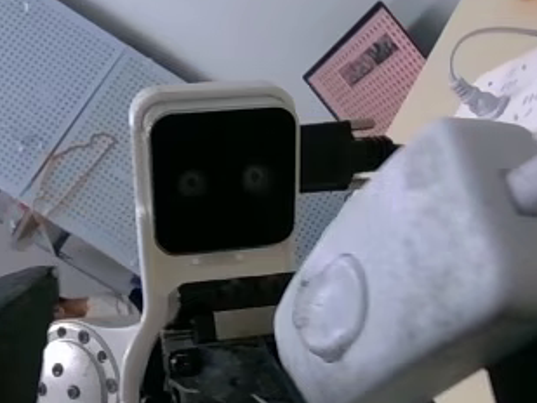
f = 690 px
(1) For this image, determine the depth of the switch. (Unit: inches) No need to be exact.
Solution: It's about 3 inches away.
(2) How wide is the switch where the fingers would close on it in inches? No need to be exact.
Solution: I'd say 1 inch.
